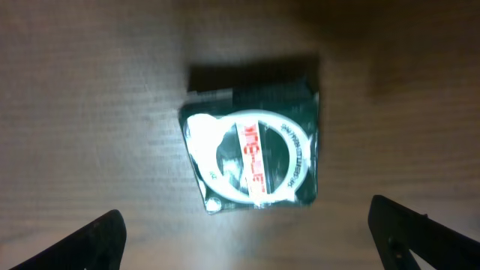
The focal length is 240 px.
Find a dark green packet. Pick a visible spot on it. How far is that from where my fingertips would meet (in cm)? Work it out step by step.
Where the fingertips would meet: at (237, 223), depth ≈ 9.5 cm
Dark green packet: at (244, 124), depth ≈ 10.8 cm
Ahead = object depth - fingertip depth = 10.8 - 9.5 = 1.3 cm
Right of the fingertips ≈ 0.3 cm
Down from the fingertips ≈ -3.9 cm
Total distance = √(ahead² + right² + down²) = √(1.3² + 0.3² + (-3.9)²) = 4.1 cm
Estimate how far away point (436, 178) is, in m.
0.153
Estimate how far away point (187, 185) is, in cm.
15.7
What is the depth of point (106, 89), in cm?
12.5
